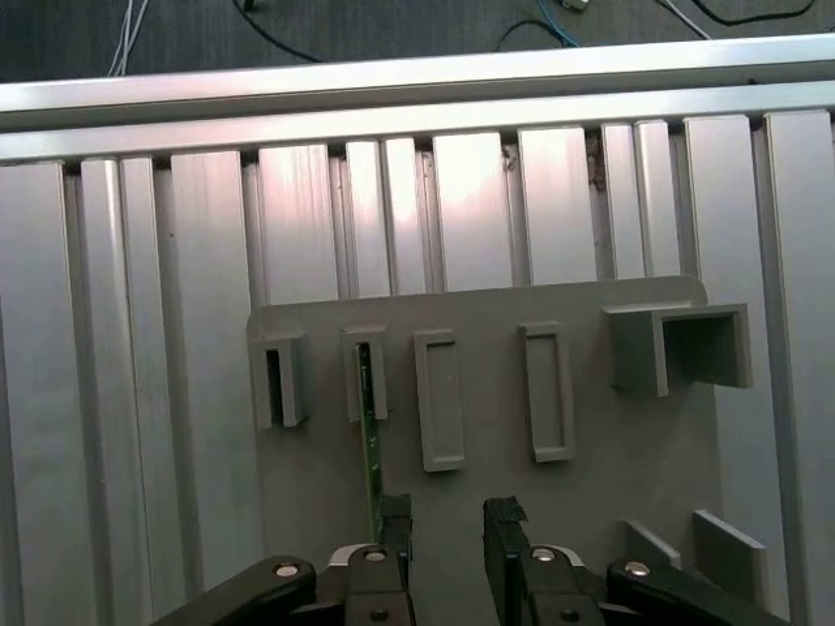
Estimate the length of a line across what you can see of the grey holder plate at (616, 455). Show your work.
True size: about 20.4 cm
Opposite edges: (261, 474), (715, 440)
Size in pixels = sqrt((715 - 261)^2 + (474 - 440)^2) = 455 px
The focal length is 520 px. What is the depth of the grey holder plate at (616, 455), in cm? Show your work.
Depth = focal length * true size / size in pixels = 520 * 20.4 / 455 = 23.3 cm
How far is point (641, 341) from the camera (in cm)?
20.3
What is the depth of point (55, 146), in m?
0.231
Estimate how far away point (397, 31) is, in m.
1.068
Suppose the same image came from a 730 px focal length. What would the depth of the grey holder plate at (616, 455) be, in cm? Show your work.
Depth = focal length * true size / size in pixels = 730 * 20.4 / 455 = 32.7 cm
